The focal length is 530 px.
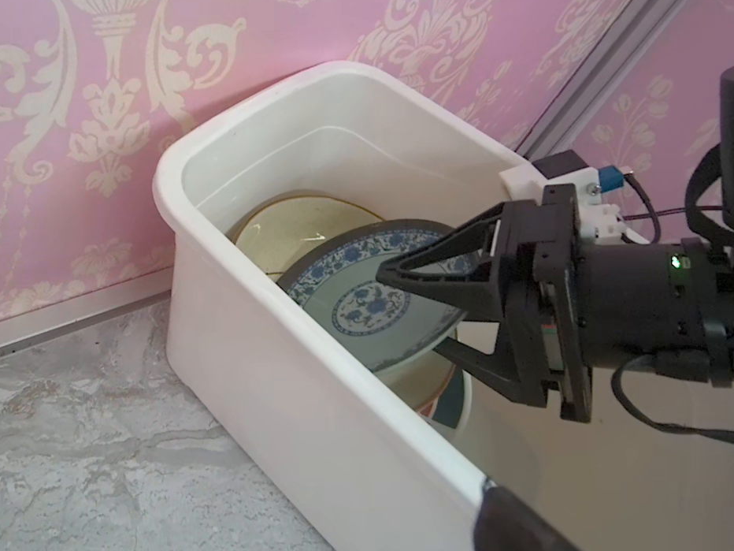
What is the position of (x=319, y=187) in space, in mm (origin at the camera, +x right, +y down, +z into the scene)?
(-43, -73, 466)

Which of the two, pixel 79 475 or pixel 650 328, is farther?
pixel 79 475

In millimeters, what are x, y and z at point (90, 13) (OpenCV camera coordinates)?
(-145, -131, 246)

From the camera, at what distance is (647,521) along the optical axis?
1.209ft

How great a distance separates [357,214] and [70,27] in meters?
0.279

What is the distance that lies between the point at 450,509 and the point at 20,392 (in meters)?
0.286

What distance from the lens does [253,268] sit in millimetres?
259

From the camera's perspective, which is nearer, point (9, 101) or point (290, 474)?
point (9, 101)

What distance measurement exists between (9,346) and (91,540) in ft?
0.484

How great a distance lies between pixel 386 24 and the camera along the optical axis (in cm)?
41.7

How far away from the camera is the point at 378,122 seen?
429 millimetres

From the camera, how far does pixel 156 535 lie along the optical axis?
334 mm

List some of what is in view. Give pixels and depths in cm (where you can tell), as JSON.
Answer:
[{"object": "white plastic bin", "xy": [327, 430], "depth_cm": 29.6}, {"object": "cream plate", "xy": [311, 233]}, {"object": "blue-patterned plate", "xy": [360, 299], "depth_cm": 34.5}]

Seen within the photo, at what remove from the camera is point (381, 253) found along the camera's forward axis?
1.133ft

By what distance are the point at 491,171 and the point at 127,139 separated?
0.848ft

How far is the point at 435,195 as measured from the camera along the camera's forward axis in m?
0.442

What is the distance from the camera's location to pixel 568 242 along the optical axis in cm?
26.8

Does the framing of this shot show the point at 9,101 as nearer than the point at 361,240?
Yes
